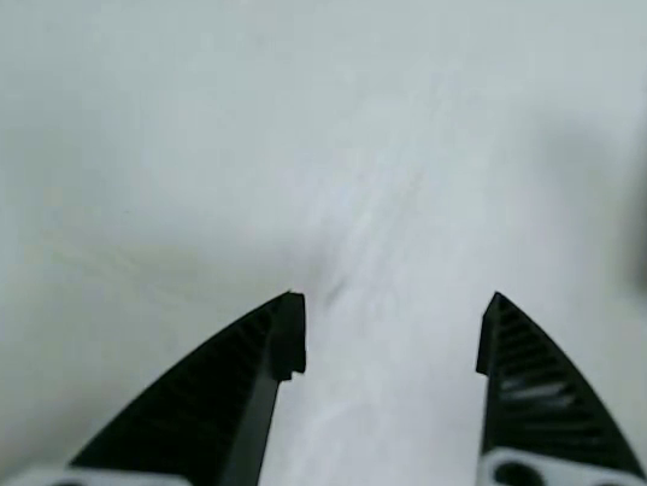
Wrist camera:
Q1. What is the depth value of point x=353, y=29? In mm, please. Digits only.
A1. 256

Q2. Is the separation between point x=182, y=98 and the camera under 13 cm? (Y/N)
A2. N

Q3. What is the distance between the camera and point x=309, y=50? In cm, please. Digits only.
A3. 24.9

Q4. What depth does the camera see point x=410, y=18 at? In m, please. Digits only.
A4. 0.260

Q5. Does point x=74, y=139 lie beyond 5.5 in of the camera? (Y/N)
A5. Y

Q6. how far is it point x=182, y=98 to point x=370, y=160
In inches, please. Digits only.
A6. 3.4

